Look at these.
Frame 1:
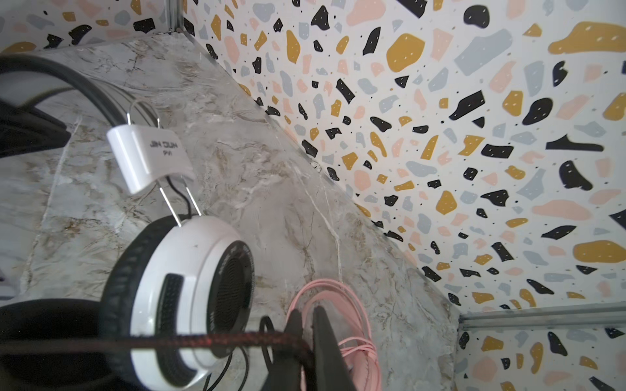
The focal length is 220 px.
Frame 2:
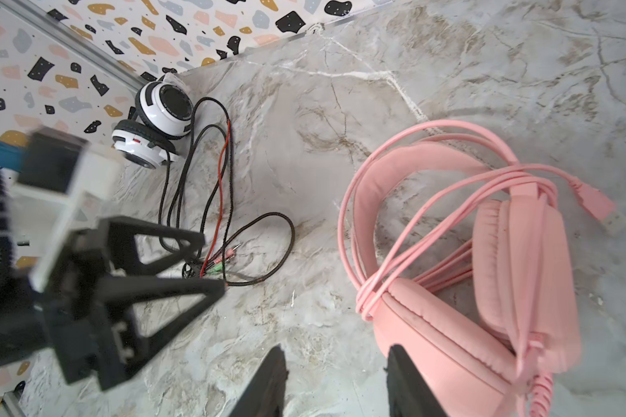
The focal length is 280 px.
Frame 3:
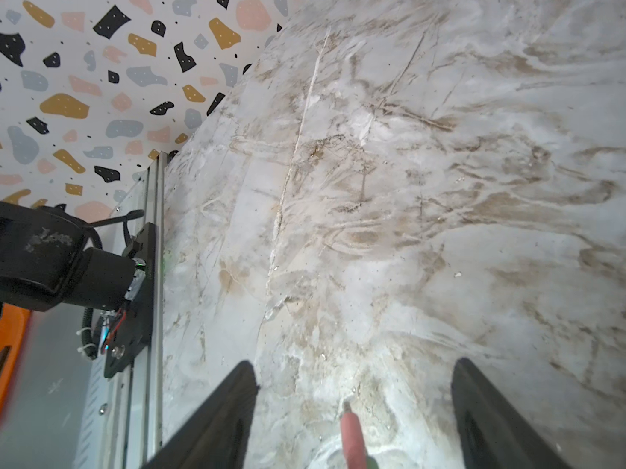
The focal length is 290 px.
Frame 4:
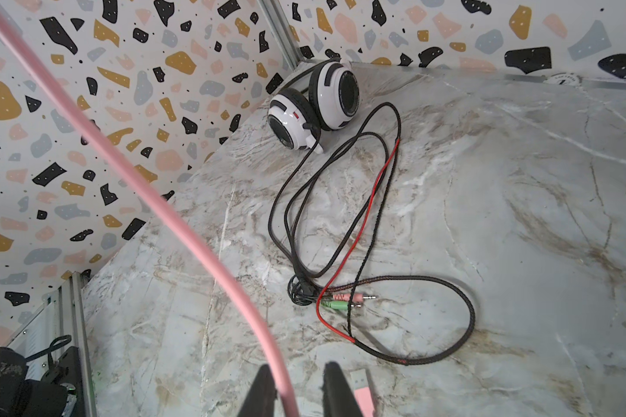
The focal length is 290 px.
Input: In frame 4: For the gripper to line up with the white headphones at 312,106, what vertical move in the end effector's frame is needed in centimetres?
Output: Up: 2.0 centimetres
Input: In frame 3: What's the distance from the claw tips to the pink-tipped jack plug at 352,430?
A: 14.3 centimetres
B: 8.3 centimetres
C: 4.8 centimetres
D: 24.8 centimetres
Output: B: 8.3 centimetres
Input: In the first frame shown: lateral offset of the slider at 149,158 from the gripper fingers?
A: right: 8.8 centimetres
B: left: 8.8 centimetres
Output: B: left: 8.8 centimetres
